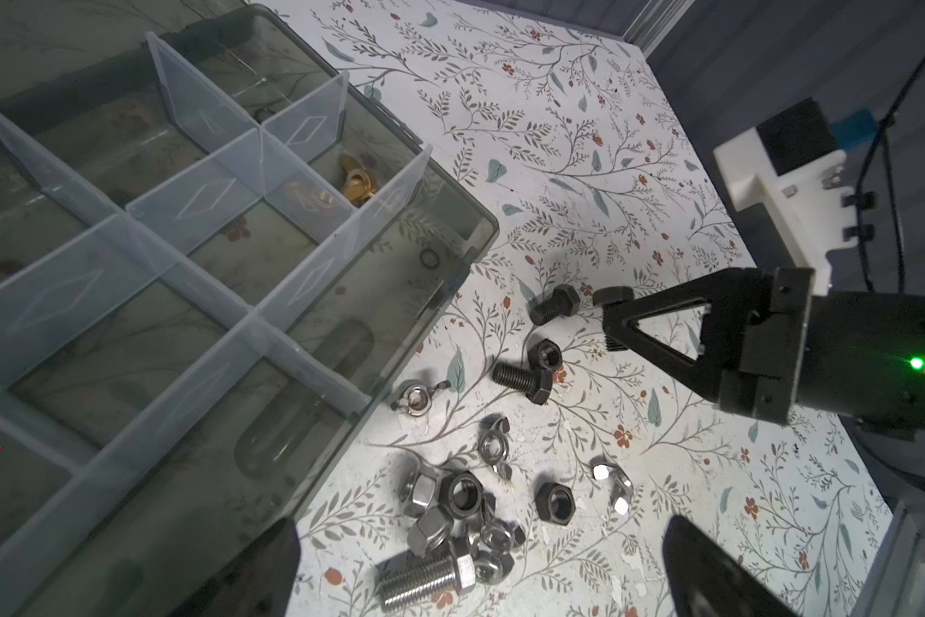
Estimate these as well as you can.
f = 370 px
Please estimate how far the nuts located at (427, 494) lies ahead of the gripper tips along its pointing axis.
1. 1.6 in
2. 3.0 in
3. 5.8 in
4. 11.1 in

2

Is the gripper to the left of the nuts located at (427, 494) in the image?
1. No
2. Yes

1

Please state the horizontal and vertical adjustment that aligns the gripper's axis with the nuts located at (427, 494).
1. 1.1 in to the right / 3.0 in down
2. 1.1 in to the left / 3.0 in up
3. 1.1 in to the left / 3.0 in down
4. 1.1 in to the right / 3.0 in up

3

